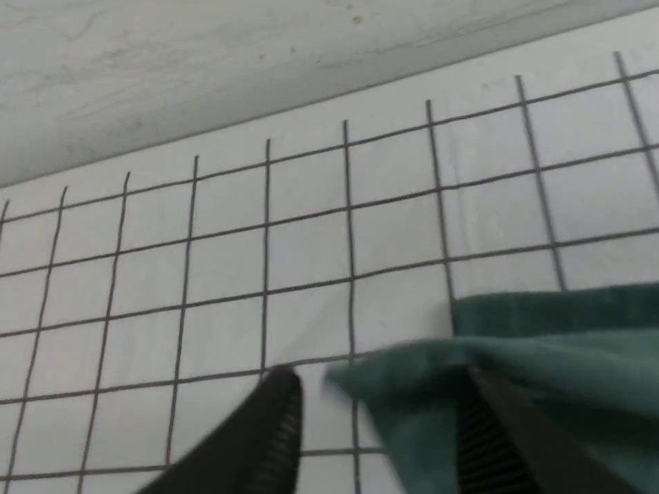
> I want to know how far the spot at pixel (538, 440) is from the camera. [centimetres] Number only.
8.5
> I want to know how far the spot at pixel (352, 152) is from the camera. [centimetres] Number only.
34.6
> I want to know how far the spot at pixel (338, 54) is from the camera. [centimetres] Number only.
35.9
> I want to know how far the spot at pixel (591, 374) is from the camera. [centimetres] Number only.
23.2
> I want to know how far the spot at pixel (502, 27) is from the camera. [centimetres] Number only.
33.2
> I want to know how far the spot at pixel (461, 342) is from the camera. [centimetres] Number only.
26.4
